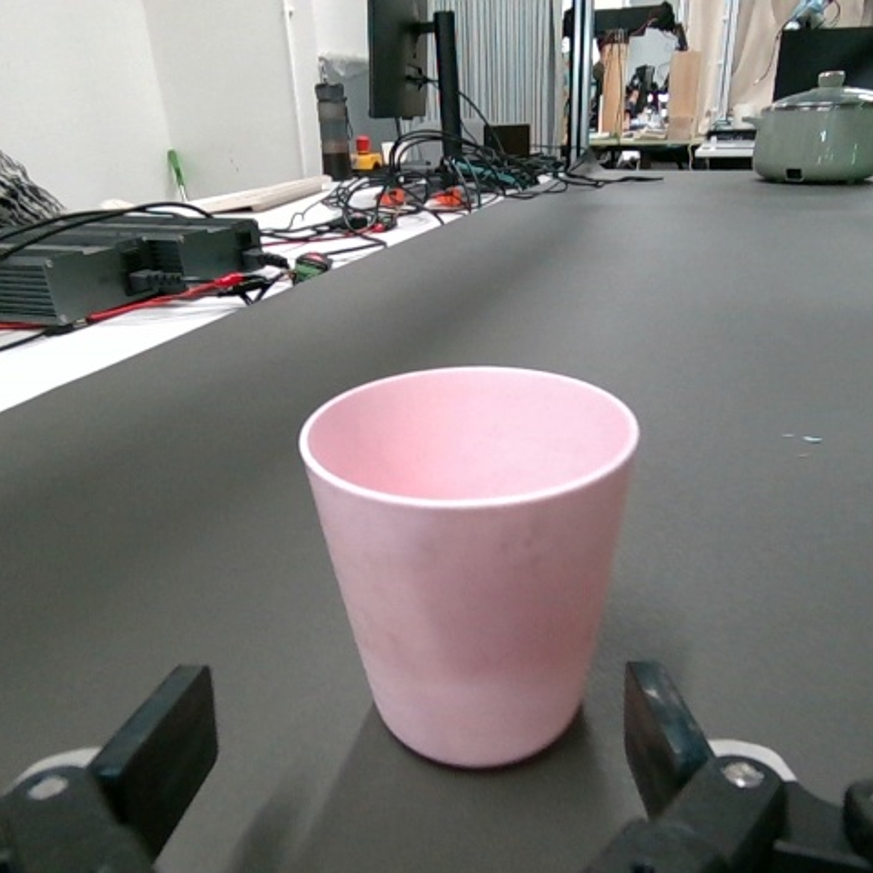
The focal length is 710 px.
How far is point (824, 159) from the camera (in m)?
1.32
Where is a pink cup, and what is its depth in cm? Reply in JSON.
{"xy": [471, 555], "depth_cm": 13.7}
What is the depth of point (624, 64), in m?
3.11
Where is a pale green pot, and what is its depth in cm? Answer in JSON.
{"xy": [824, 133], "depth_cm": 130.1}
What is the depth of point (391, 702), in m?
0.18
